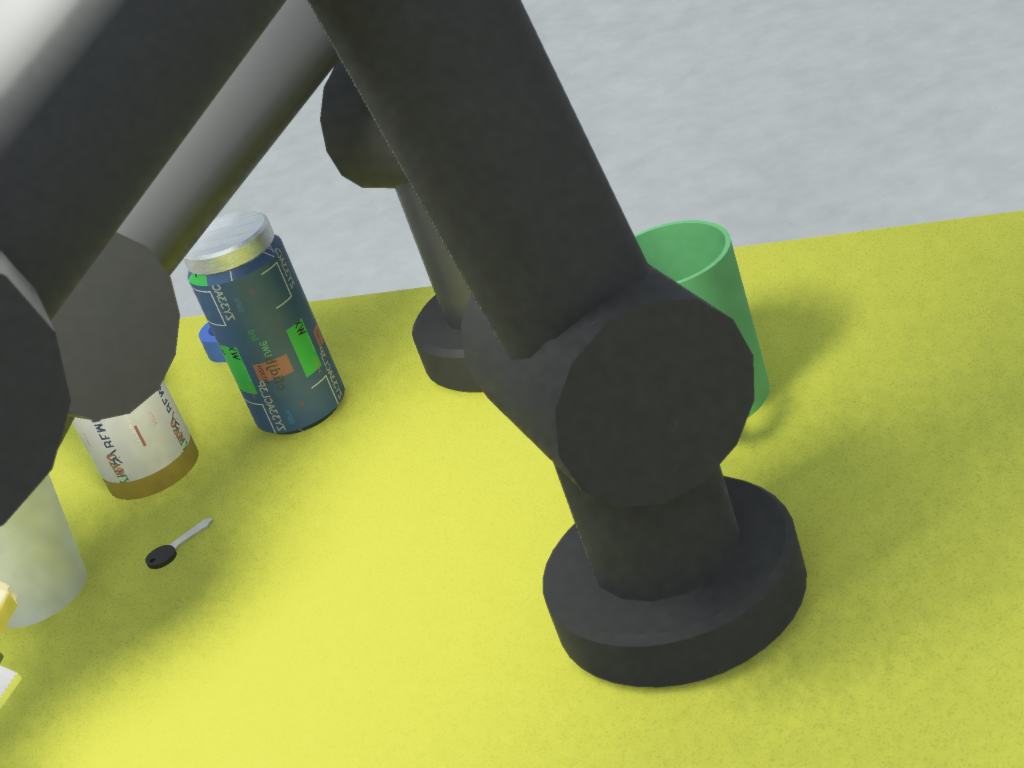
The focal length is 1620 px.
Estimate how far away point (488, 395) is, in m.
0.799
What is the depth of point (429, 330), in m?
1.103
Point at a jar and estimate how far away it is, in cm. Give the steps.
Pixel: (264, 323)
Opposite edges: (218, 344), (307, 303)
Apparent size = sqrt((307 - 218)**2 + (344 - 303)**2) = 98 px
Actual size ~ 6.5 cm
Distance = focal length * actual size / apparent size = 1620 * 6.5 / 98 = 107.4 cm
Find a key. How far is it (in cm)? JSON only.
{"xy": [170, 551], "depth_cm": 102.9}
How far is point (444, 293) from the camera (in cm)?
107.7
